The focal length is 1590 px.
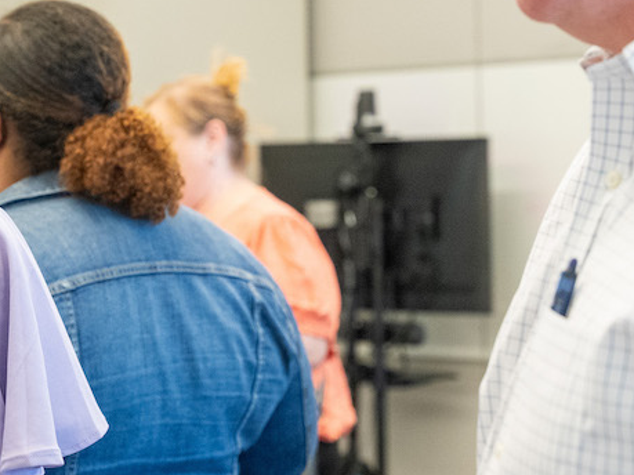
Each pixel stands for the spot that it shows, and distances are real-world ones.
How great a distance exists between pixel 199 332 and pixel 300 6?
5127 mm

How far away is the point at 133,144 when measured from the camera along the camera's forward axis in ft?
6.84

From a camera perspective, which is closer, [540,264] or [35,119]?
[540,264]

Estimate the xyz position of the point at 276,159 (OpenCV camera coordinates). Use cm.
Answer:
(-17, -32, 659)

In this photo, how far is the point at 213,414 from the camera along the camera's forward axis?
2131 mm

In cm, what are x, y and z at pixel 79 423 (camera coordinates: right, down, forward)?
(-23, 18, 155)

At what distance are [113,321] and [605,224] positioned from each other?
104cm

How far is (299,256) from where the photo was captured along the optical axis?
3.36m

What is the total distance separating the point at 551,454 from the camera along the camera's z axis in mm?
1095

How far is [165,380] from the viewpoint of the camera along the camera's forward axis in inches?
81.9

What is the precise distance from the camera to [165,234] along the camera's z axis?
214 cm

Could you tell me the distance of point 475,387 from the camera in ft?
21.6

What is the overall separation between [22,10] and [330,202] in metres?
4.34

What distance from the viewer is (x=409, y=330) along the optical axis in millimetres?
6341

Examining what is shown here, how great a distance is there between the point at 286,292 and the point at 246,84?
3.58m

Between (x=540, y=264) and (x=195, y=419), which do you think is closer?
(x=540, y=264)

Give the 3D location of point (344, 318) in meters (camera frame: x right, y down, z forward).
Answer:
(0.10, 0.31, 6.24)

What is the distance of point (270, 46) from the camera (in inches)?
275

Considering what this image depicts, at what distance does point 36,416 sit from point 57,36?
2.63ft

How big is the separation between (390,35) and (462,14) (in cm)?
39
